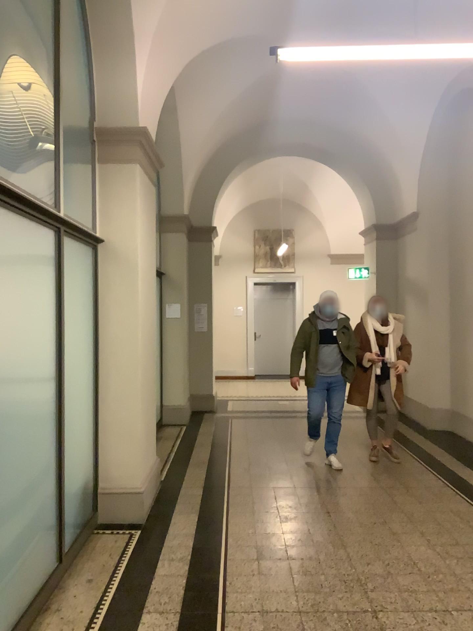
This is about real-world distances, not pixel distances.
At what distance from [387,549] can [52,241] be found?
2.91m

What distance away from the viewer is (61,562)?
3305 millimetres

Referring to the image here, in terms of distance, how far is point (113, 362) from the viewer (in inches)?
161

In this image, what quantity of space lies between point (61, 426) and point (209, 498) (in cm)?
180

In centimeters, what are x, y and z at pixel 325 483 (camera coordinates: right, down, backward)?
(83, 161, -483)

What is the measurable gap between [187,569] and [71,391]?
4.56 feet

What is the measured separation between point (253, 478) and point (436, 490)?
164 centimetres

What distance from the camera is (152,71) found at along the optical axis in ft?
15.0

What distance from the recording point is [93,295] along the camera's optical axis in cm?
414

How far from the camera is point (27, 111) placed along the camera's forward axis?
2699mm

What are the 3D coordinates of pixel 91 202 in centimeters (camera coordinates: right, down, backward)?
(-111, -82, -403)

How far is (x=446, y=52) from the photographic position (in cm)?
277

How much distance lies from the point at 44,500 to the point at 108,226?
6.85 feet

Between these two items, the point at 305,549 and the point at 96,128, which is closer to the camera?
the point at 305,549

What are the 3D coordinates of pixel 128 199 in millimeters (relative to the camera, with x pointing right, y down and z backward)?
(-837, -848, -4082)

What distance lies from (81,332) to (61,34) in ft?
6.62

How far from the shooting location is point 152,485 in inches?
175

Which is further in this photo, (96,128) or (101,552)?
(96,128)

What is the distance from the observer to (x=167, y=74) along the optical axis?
15.7ft

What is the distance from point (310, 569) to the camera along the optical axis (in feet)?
10.6
